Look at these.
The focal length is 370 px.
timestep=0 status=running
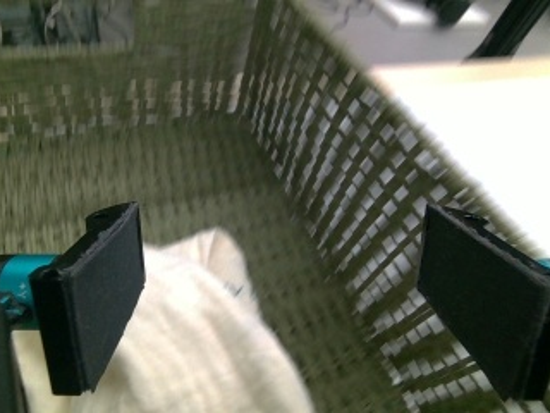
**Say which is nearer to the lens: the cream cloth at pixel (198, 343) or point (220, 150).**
the cream cloth at pixel (198, 343)

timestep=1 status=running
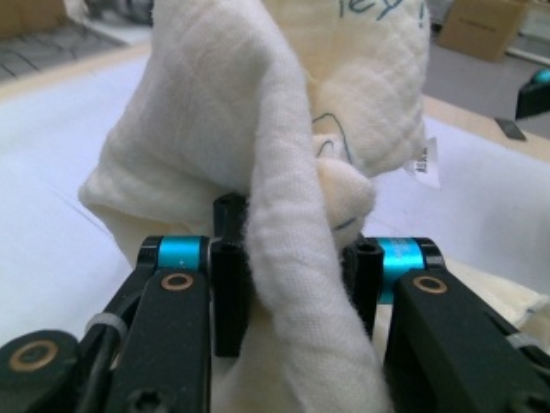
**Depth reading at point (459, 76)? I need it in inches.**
93.0 inches

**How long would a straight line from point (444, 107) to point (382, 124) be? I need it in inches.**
16.5 inches

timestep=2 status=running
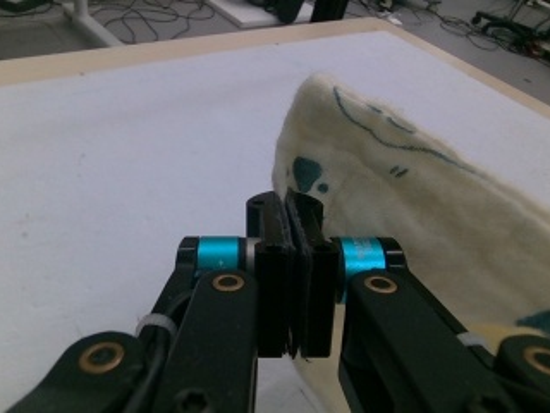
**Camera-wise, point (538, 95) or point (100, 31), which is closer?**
point (100, 31)

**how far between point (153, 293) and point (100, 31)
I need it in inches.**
67.9 inches

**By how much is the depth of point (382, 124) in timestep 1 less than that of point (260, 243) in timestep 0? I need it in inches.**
5.6 inches

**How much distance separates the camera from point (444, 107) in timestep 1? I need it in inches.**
18.4 inches

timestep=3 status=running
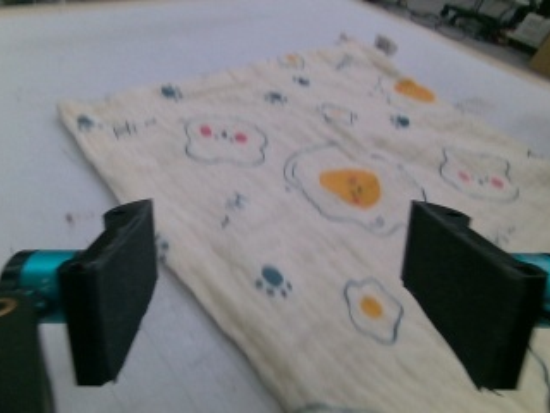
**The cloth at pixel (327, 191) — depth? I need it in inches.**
8.8 inches

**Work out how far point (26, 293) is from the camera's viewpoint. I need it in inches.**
2.6 inches

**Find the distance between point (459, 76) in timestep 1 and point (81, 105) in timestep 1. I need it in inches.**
98.9 inches

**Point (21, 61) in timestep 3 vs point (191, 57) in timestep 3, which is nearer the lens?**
point (21, 61) in timestep 3

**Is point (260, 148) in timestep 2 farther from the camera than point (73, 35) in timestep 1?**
no

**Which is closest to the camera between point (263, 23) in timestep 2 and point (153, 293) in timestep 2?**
point (153, 293) in timestep 2

